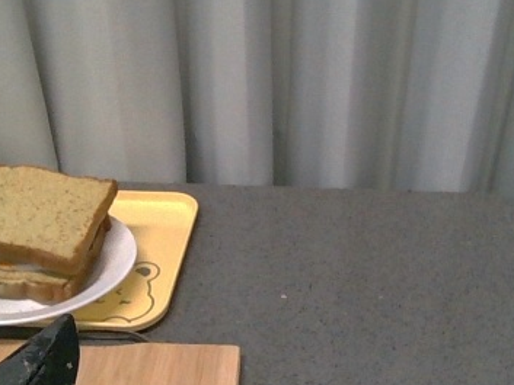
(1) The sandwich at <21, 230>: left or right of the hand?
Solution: Left!
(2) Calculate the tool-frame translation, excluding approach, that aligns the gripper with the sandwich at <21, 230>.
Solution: Go 211 mm to the left and 200 mm down.
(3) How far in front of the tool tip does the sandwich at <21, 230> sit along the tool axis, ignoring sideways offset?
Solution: 339 mm ahead.
